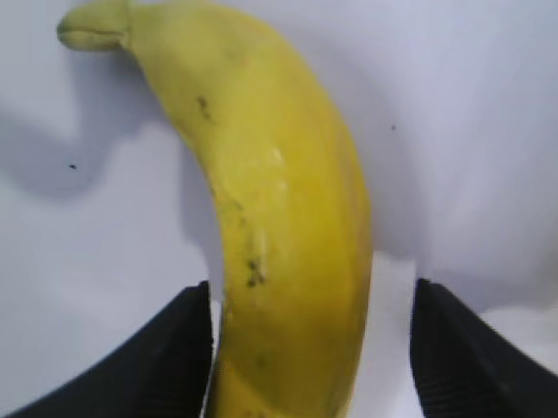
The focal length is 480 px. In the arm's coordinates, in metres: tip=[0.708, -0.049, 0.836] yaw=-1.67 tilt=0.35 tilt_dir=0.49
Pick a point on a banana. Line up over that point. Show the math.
Banana: at (267, 136)
Going straight down, the gripper lands at: (310, 317)
Offset right in the image ≈ -0.004 m
Offset up in the image ≈ 0.045 m
Image right, in the arm's axes = (cos(yaw), sin(yaw)) = (cos(-1.67), sin(-1.67)) = (-0.099, -0.995)
Image up, in the arm's axes = (-sin(yaw), cos(yaw)) = (0.995, -0.099)
Move = offset right × image right + offset up × image up = -0.004 × (-0.099, -0.995) + 0.045 × (0.995, -0.099) = (0.045, 0.000) m
New position = tip + move = (0.708, -0.049) + (0.045, 0.000) = (0.753, -0.049) m
Length of the move = √(0.045² + 0.000²) = 0.045 m
Lined up to begin with (within 0.02 m)? 0.045 ≥ 0.02, so no
